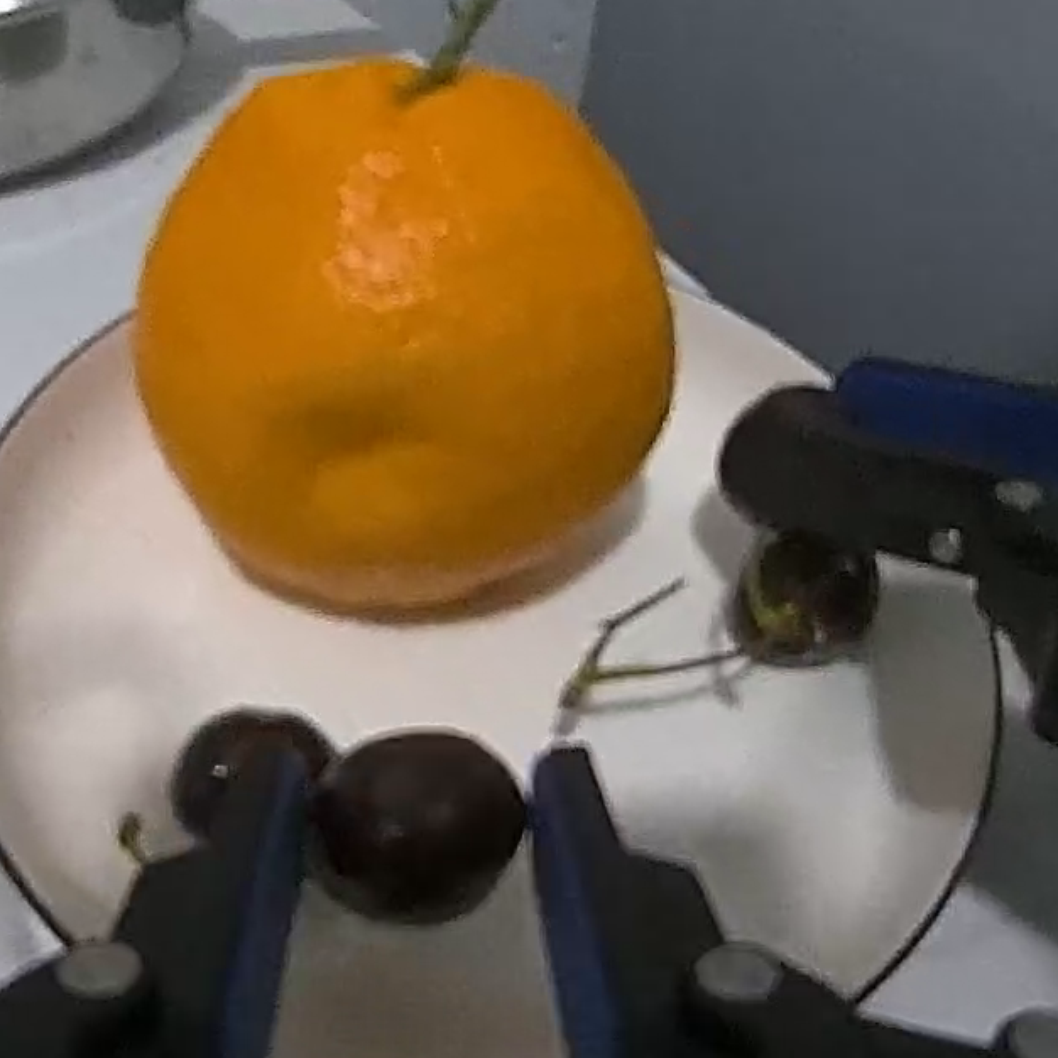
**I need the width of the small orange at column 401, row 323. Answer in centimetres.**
Approx. 8.5 cm

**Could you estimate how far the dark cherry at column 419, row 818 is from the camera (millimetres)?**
Approx. 114 mm

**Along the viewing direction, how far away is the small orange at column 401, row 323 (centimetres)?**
Approx. 13.9 cm

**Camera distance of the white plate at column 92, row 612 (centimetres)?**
Approx. 18.3 cm

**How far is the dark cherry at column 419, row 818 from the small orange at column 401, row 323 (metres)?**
Approx. 0.065 m

